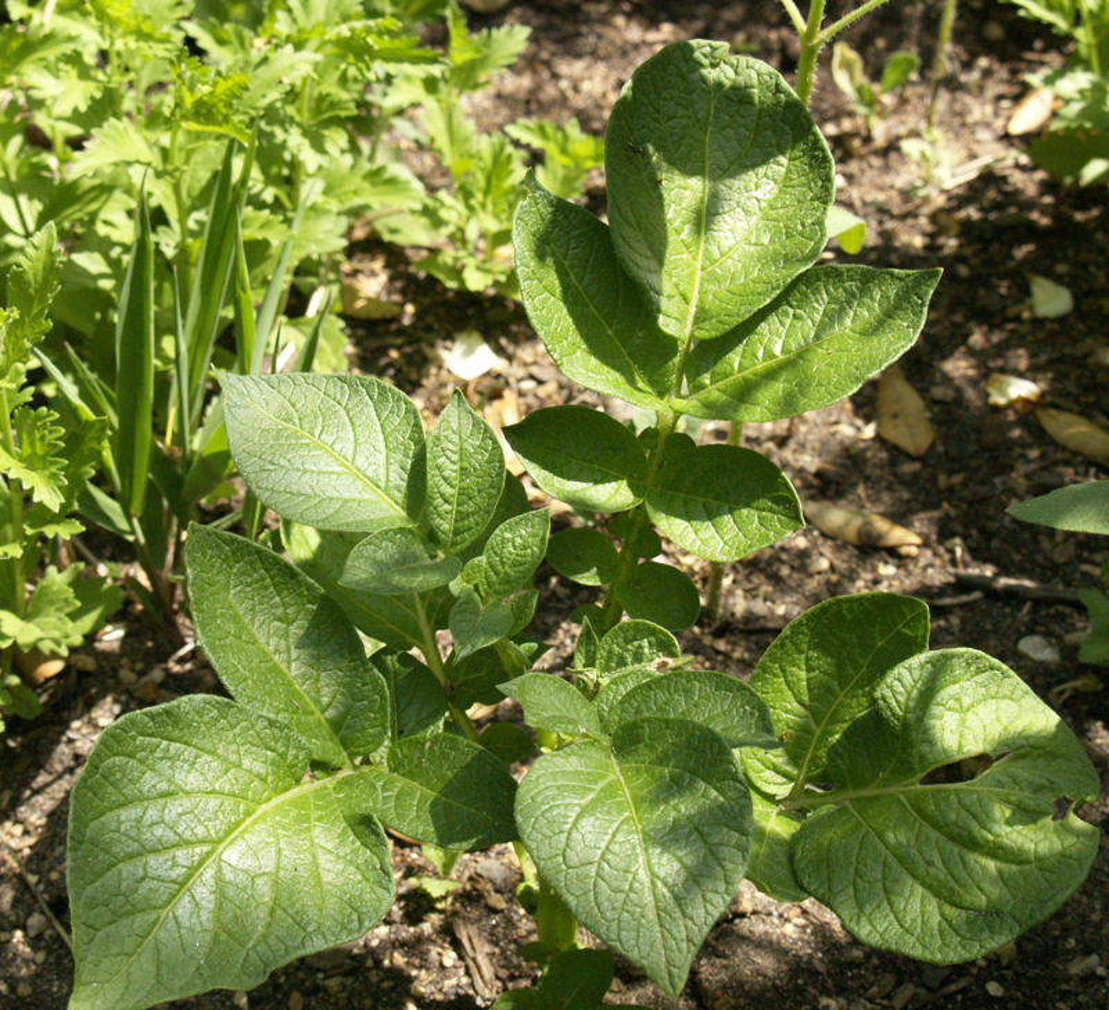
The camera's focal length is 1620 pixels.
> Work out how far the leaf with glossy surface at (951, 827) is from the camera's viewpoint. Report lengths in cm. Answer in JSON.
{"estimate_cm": 37.6}
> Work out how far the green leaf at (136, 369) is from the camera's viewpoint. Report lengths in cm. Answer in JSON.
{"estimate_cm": 46.1}
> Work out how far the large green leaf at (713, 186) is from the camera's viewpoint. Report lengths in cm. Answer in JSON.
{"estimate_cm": 39.6}
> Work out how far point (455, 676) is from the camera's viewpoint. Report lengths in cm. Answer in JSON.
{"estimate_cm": 41.9}
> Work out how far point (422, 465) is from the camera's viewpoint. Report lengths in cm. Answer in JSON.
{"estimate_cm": 40.1}
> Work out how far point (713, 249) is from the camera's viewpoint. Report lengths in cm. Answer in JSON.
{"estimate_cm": 39.8}
